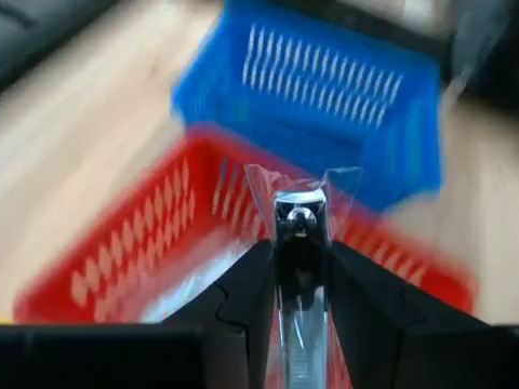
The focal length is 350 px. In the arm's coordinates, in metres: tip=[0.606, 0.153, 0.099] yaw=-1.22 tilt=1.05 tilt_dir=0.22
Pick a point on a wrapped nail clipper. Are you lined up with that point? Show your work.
Wrapped nail clipper: pixel (298, 233)
Spot straight below the gripper: (302, 258)
Gap right in the image ≈ -0.006 m
Gap up in the image ≈ -0.003 m
Image right, in the arm's axes = (cos(yaw), sin(yaw)) = (cos(-1.22), sin(-1.22)) = (0.344, -0.939)
Image up, in the arm's axes = (-sin(yaw), cos(yaw)) = (0.939, 0.344)
Move = gap right × image right + gap up × image up = -0.006 × (0.344, -0.939) + (-0.003) × (0.939, 0.344) = (-0.005, 0.005) m
Target = tip + move = (0.606, 0.153) + (-0.005, 0.005) = (0.601, 0.158) m
Distance to move = √((-0.005)² + 0.005²) = 0.007 m
Lined up (within 0.02 m)? 0.007 < 0.02, so yes
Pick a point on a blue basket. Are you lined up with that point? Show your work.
Blue basket: pixel (311, 92)
Spot straight below the gripper: (302, 258)
Gap right in the image ≈ 0.035 m
Gap up in the image ≈ 0.179 m
Image right, in the arm's axes = (cos(yaw), sin(yaw)) = (cos(-1.22), sin(-1.22)) = (0.344, -0.939)
Image up, in the arm's axes = (-sin(yaw), cos(yaw)) = (0.939, 0.344)
Move = gap right × image right + gap up × image up = 0.035 × (0.344, -0.939) + 0.179 × (0.939, 0.344) = (0.180, 0.029) m
Target = tip + move = (0.606, 0.153) + (0.180, 0.029) = (0.786, 0.182) m
Distance to move = √(0.180² + 0.029²) = 0.182 m
Lined up (within 0.02 m)? 0.182 ≥ 0.02, so no
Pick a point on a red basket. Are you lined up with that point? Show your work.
Red basket: pixel (155, 243)
Spot straight below the gripper: (302, 258)
Gap right in the image ≈ -0.056 m
Gap up in the image ≈ 0.039 m
Image right, in the arm's axes = (cos(yaw), sin(yaw)) = (cos(-1.22), sin(-1.22)) = (0.344, -0.939)
Image up, in the arm's axes = (-sin(yaw), cos(yaw)) = (0.939, 0.344)
Move = gap right × image right + gap up × image up = -0.056 × (0.344, -0.939) + 0.039 × (0.939, 0.344) = (0.017, 0.066) m
Target = tip + move = (0.606, 0.153) + (0.017, 0.066) = (0.623, 0.219) m
Distance to move = √(0.017² + 0.066²) = 0.068 m
Lined up (within 0.02 m)? 0.068 ≥ 0.02, so no
